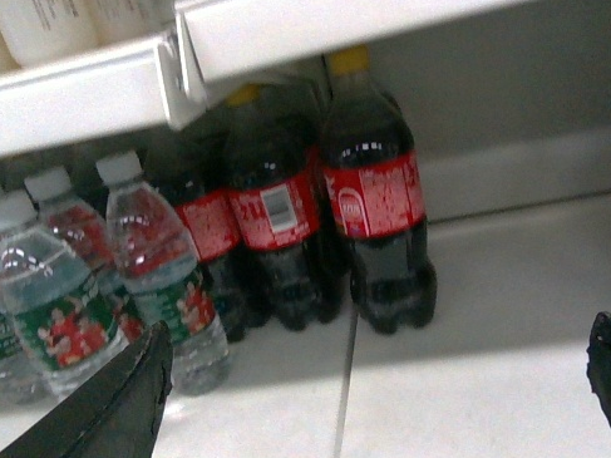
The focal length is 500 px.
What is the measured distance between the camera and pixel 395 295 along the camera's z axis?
0.427 m

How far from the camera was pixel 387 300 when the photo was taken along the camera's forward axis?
0.430 metres

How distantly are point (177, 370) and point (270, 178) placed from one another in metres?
0.187

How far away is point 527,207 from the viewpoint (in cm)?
56.7

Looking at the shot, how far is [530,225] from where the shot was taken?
537 millimetres

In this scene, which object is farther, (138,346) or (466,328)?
(466,328)

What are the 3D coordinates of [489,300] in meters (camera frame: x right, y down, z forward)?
(0.170, 0.066, 0.451)

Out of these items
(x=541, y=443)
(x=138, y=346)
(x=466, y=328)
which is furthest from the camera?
(x=466, y=328)

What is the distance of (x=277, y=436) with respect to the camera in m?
0.392

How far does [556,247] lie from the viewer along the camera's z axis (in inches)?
19.38

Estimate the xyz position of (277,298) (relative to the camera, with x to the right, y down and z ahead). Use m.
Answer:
(-0.026, 0.066, 0.483)

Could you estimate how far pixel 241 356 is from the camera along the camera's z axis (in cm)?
48.9

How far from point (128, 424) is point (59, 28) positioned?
1.037ft

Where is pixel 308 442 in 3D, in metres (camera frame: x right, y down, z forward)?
(0.002, 0.162, 0.380)

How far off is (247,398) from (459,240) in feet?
0.932

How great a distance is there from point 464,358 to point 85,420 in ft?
1.214

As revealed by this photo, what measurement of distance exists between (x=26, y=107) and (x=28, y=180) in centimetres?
17.7

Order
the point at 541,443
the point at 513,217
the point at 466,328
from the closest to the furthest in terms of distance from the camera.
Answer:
the point at 541,443 → the point at 466,328 → the point at 513,217

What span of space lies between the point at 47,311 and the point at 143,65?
227 millimetres

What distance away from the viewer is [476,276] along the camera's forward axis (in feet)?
1.605

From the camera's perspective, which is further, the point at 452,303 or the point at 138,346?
the point at 452,303

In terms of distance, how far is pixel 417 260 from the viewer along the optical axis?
424mm
